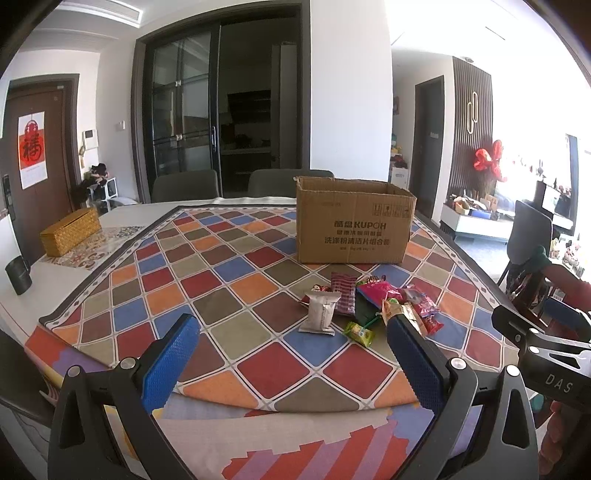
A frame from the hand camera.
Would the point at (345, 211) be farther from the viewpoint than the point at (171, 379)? yes
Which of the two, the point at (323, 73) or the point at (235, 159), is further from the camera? the point at (235, 159)
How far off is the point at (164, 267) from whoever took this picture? about 43.9 centimeters
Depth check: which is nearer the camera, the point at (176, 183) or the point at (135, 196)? the point at (176, 183)
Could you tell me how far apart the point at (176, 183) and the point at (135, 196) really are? about 116.8 centimeters
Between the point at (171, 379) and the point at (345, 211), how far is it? about 37.6 centimeters
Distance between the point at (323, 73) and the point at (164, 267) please about 154.7 centimeters
